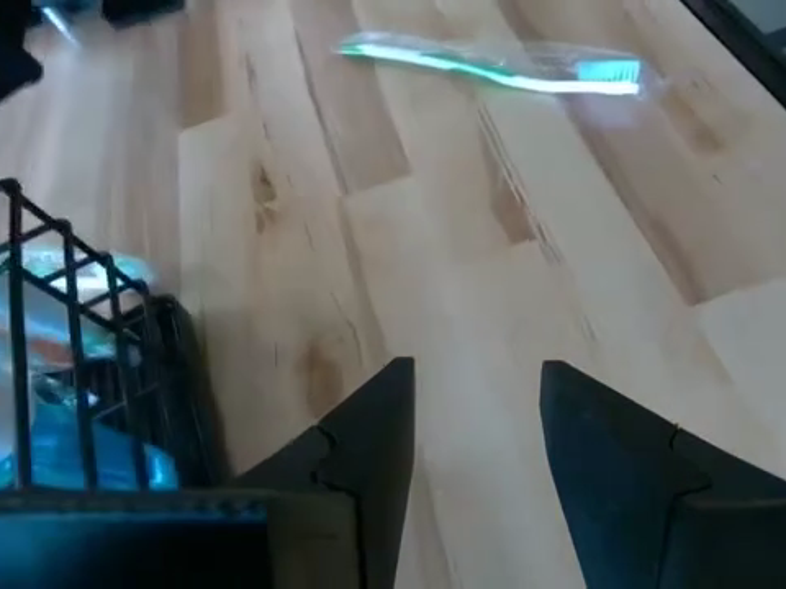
Forward distance along the gripper's pointing direction, fingertips to the plastic-wrapped toothbrush at (552, 67)? Answer in cm. Round it. Spell it out. Answer: twenty-three centimetres
The plastic-wrapped toothbrush at (552, 67) — how much sideways and how much up or down to line up? Answer in cm. Round it. Spell it out. Answer: right by six centimetres, up by eight centimetres
